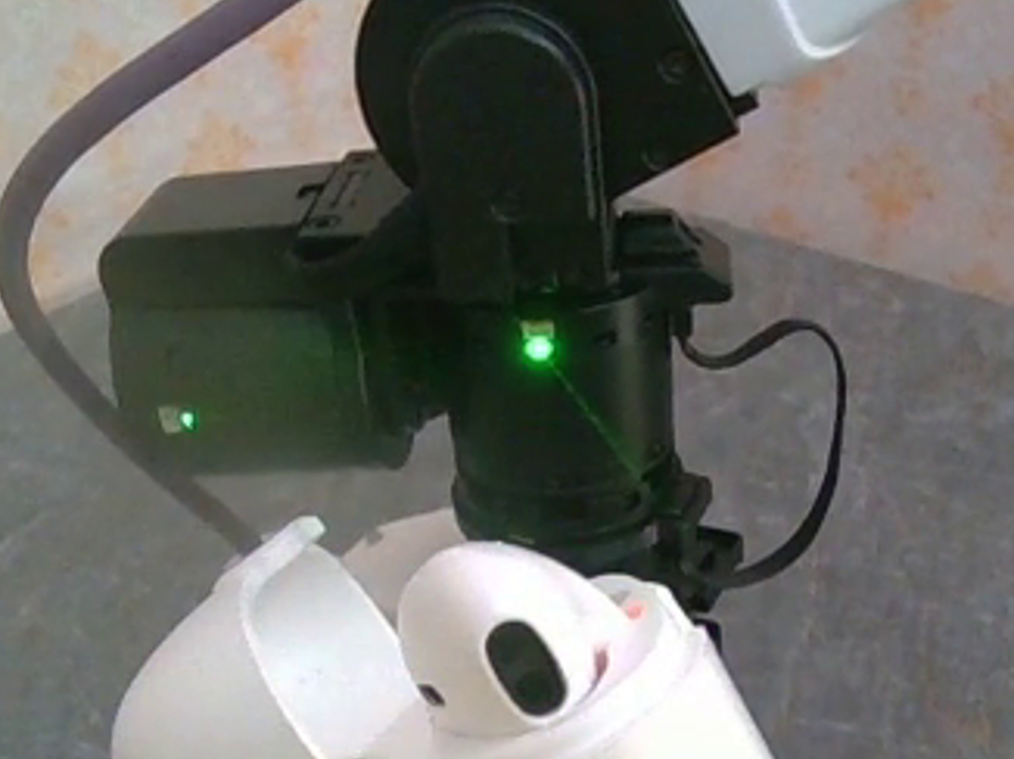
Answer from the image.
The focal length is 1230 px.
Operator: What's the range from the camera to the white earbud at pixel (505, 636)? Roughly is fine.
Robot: 3 inches
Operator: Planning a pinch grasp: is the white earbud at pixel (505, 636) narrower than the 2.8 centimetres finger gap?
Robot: yes
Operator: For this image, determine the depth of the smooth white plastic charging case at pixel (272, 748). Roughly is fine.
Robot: 3 inches
